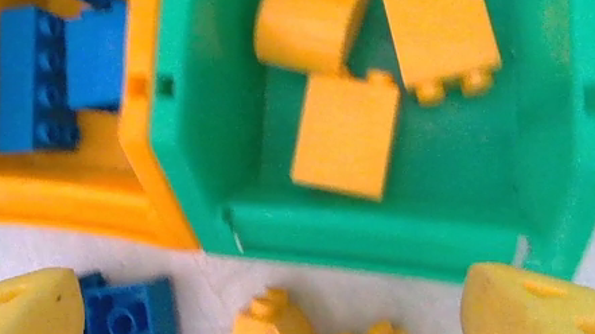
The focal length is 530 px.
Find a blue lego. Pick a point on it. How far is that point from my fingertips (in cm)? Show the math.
Where the fingertips would meet: pixel (270, 294), depth: about 9.3 cm
Blue lego: pixel (35, 120), depth: about 22.6 cm
Ahead = object depth - fingertip depth = 22.6 - 9.3 = 13.3 cm
Right of the fingertips: about -9.8 cm
Down from the fingertips: about -2.4 cm
Distance = sqrt(ahead^2 + right^2 + down^2) = sqrt(13.3^2 + (-9.8)^2 + (-2.4)^2) = 16.7 cm
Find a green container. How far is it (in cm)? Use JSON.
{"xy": [502, 174], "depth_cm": 19.4}
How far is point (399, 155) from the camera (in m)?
0.206
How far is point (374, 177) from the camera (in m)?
0.177
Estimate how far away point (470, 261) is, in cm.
16.2
